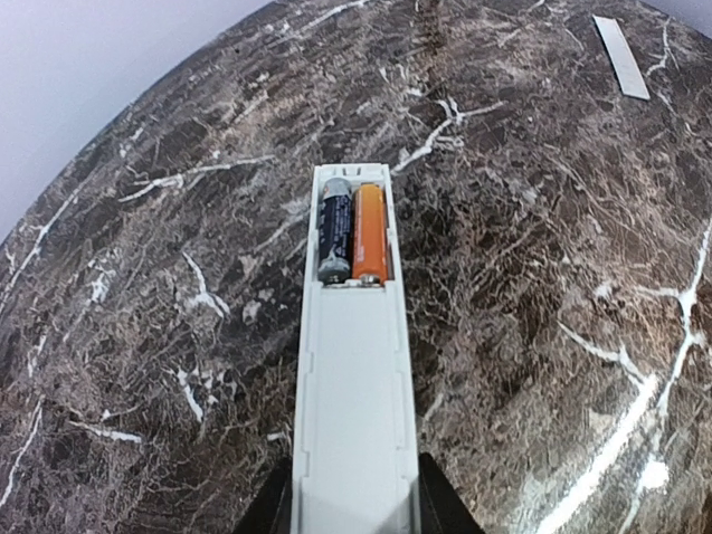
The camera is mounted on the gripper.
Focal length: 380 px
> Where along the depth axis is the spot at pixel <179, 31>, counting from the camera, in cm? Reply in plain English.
It's about 42.6 centimeters away.
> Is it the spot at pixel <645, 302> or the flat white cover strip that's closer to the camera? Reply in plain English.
It looks like the spot at pixel <645, 302> is nearer.
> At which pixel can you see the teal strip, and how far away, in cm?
I can't see the teal strip here.
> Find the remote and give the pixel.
<354, 390>
